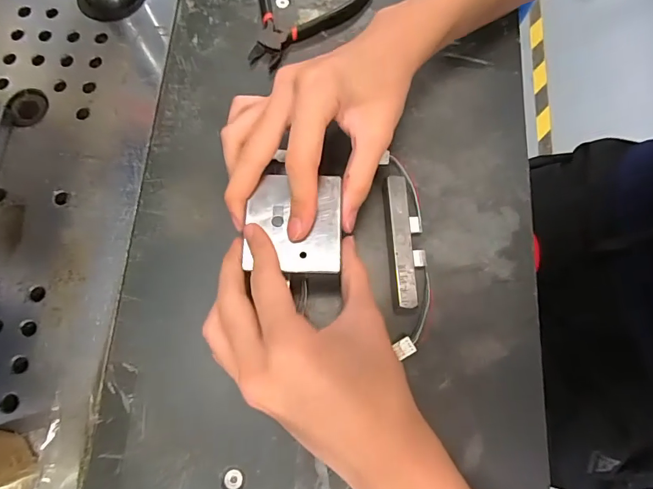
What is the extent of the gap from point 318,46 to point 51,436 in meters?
0.355

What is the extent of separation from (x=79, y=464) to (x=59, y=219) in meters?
0.174

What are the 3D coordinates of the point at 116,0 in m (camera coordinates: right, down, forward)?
(-0.182, -0.211, 0.373)

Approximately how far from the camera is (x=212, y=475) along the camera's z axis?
273mm

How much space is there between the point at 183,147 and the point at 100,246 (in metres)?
0.097

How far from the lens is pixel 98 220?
322 millimetres

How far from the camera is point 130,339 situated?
0.296 m

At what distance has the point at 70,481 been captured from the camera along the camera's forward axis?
272 millimetres

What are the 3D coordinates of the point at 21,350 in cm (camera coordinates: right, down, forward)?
(-21.3, 7.4, 29.6)

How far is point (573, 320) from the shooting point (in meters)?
0.416

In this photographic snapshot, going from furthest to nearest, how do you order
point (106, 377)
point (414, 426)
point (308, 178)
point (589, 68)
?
point (589, 68)
point (106, 377)
point (308, 178)
point (414, 426)

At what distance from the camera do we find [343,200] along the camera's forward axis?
0.900 ft

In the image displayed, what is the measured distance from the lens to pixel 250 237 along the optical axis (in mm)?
255

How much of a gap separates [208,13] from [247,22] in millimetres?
37

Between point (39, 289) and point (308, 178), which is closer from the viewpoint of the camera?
point (308, 178)

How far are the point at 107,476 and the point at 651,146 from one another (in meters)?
0.595

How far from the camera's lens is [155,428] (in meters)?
0.280

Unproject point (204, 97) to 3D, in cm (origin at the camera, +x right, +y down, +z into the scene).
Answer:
(-9.9, -12.0, 35.0)

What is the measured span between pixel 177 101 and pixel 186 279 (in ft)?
0.489

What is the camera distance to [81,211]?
1.064ft

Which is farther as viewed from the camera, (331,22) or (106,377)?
(331,22)

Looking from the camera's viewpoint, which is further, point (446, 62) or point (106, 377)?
point (446, 62)

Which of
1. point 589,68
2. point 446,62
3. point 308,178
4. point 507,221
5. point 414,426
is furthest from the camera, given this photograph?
point 589,68
